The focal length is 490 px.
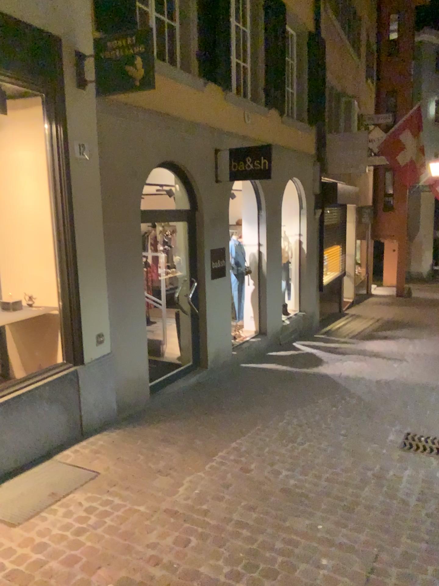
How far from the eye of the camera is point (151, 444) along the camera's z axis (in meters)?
4.09

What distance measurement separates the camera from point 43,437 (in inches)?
153

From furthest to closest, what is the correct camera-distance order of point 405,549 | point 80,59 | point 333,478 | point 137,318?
point 137,318 > point 80,59 > point 333,478 > point 405,549

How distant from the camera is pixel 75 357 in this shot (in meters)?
4.28

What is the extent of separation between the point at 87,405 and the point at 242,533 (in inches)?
80.1

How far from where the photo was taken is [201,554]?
2631mm

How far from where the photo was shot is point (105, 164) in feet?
14.8

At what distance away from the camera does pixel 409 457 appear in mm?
3979

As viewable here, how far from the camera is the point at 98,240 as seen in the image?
14.4ft

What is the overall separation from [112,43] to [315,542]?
394cm

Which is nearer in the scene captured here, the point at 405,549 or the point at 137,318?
the point at 405,549

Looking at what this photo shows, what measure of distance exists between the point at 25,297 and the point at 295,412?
2.82 m

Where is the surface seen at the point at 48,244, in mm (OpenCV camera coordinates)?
(-1463, -357, 4164)

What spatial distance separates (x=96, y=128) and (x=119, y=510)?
10.3 feet

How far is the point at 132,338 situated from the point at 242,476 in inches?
74.5

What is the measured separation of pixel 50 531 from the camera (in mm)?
2818

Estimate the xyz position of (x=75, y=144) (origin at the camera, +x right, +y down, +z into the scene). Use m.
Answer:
(-1.21, -1.20, 4.11)

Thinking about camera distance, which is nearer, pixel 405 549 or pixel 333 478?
pixel 405 549

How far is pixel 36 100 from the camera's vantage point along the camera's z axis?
3.94 m

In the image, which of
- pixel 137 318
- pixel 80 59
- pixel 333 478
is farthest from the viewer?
pixel 137 318

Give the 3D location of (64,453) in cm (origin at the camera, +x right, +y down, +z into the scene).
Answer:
(-124, 134, 389)

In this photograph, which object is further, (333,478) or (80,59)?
(80,59)

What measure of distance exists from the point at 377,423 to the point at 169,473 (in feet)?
7.21
